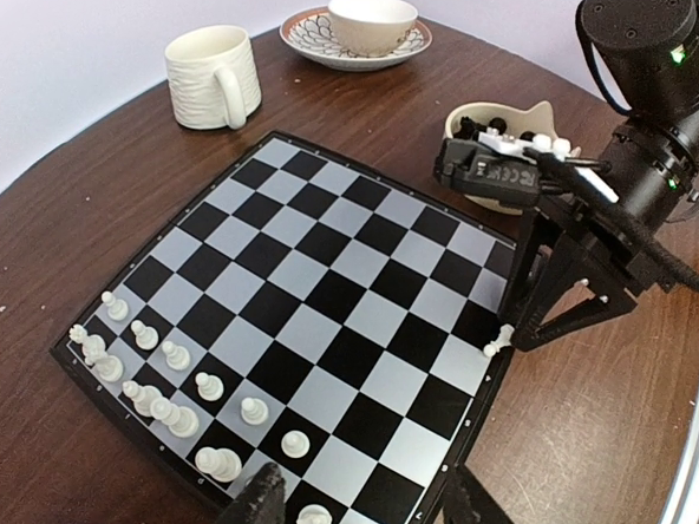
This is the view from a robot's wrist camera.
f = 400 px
Point 662,130 is at a depth of 15.9 centimetres.
Point 339,347 is at a depth of 24.6 centimetres.
Point 306,275 is at a depth of 27.6 centimetres.
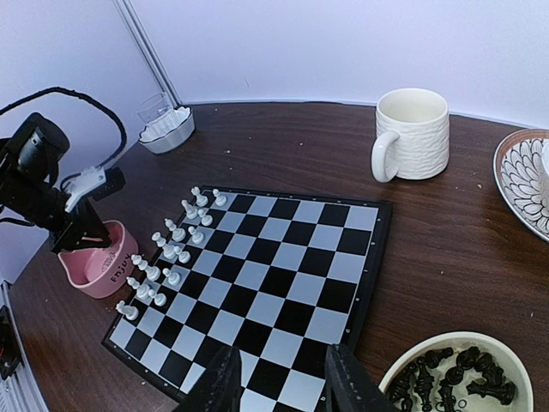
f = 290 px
Point 134,94 is at a depth of 73.0 centimetres.
Point 304,279 is at a depth of 28.3 centimetres.
Point 256,162 is at a depth of 47.1 centimetres.
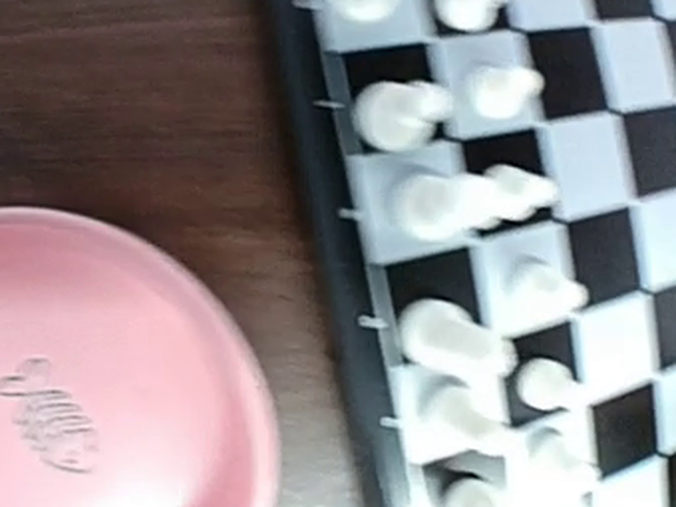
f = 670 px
Point 309,277 is at a depth of 20.6 centimetres.
Point 404,118 is at a depth of 18.7 centimetres.
Point 333,205 is at a depth of 19.1 centimetres.
